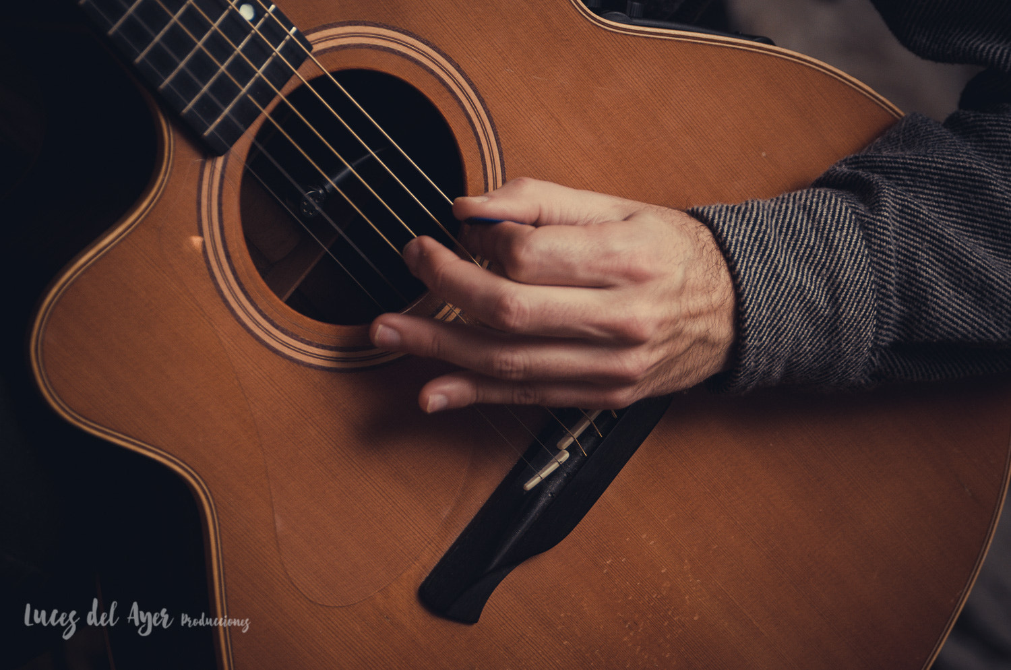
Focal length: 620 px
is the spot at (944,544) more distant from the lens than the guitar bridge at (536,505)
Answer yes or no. yes
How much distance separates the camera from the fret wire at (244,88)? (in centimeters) 21.8 centimeters
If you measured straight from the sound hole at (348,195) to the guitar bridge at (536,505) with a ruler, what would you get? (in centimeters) 16.2 centimeters
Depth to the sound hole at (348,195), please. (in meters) 0.287 meters
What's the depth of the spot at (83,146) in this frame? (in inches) 9.9 inches
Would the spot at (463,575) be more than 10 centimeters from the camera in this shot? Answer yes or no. yes
